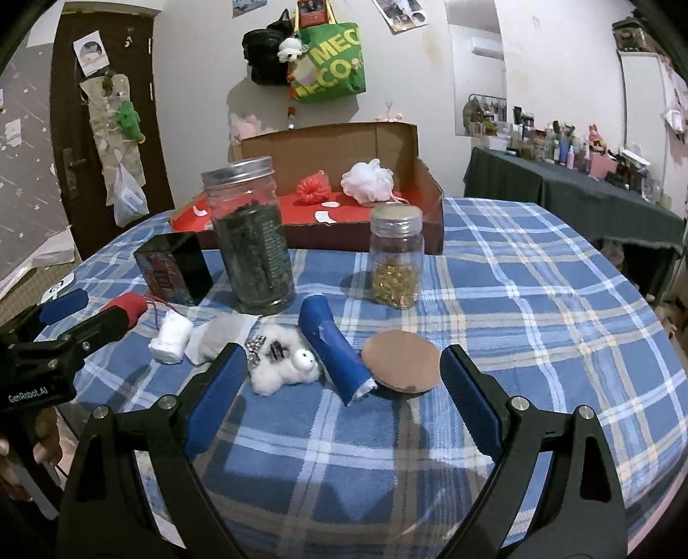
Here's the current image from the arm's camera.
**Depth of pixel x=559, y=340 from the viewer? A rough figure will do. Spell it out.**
Sixteen centimetres

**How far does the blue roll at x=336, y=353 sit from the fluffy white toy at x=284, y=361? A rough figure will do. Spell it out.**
Four centimetres

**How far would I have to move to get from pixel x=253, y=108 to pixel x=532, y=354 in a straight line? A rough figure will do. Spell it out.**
One hundred fifty-two centimetres

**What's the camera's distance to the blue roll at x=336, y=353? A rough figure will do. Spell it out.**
Fifteen centimetres

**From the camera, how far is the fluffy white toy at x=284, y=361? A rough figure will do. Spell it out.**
Sixteen centimetres

